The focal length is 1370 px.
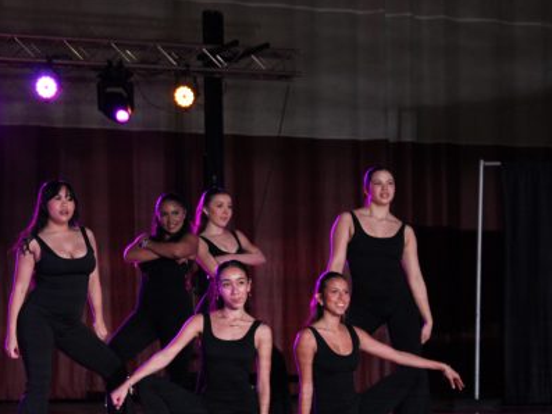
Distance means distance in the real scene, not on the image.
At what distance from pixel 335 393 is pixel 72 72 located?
19.2ft

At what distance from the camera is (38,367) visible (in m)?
6.36

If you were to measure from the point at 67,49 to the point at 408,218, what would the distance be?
3390mm

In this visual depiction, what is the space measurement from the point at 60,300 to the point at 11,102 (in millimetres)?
5244

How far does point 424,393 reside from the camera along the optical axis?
662 cm

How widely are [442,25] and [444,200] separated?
159cm

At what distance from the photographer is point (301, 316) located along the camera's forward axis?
475 inches

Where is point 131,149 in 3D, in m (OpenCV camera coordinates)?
(-1.23, -0.49, 11.67)

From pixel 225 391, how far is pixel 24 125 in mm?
5609

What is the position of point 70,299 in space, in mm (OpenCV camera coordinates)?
(-961, 432, 6428)

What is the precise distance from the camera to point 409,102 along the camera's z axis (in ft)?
40.7

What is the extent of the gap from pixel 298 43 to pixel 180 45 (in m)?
1.63

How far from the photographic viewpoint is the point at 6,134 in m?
11.3

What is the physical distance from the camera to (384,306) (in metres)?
6.72

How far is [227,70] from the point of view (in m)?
10.9

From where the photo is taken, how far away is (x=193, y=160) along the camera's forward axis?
11.8m

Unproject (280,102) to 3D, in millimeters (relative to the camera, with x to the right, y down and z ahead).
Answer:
(37, -922, 12070)

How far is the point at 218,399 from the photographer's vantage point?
248 inches

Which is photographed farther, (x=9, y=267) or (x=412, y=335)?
(x=9, y=267)

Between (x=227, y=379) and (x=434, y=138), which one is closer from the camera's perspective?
(x=227, y=379)

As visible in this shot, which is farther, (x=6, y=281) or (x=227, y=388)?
(x=6, y=281)
